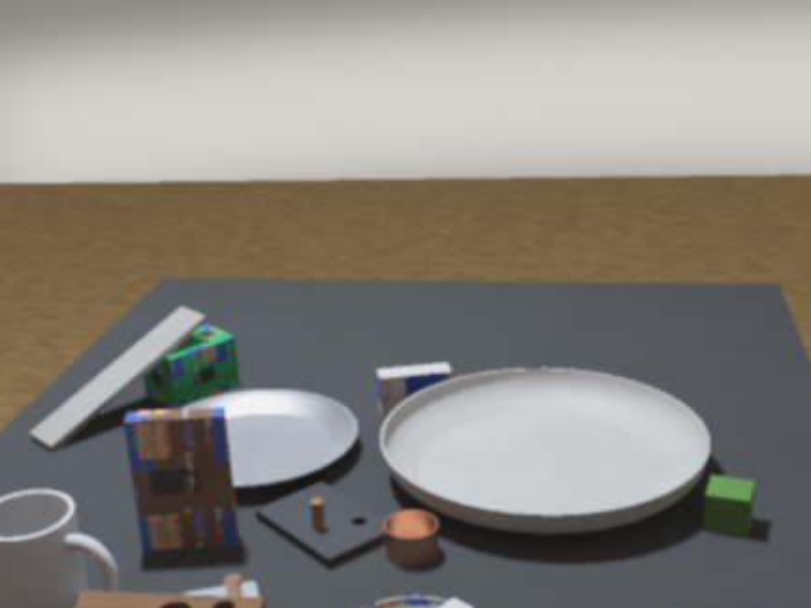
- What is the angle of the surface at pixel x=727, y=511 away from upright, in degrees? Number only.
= 0
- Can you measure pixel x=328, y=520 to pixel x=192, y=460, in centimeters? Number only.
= 11.9
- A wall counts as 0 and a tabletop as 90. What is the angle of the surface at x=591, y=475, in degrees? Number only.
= 90
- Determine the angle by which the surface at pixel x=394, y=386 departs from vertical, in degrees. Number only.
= 1
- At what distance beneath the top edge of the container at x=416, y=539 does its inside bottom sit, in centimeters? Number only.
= 2.3
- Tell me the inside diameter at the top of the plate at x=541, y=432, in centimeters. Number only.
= 26.3
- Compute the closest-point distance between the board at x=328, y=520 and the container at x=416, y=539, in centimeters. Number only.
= 0.5
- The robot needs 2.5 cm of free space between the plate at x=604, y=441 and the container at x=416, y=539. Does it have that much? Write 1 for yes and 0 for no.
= 0
